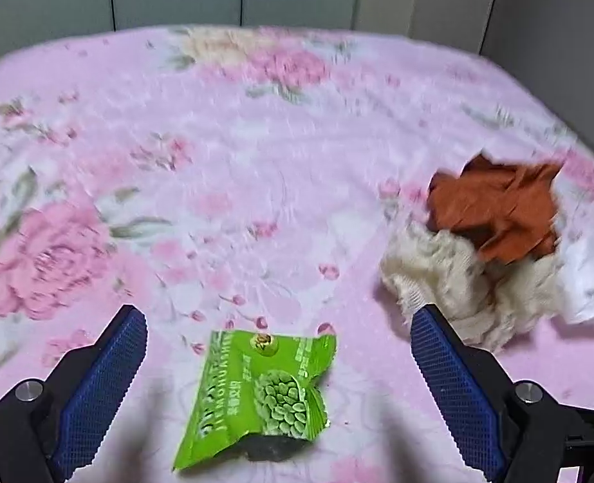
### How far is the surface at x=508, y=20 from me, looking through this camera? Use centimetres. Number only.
191.4

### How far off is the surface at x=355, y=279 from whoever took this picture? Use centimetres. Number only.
19.5

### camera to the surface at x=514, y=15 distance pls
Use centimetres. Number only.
185.0

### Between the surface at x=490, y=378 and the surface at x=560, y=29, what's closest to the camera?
surface at x=490, y=378

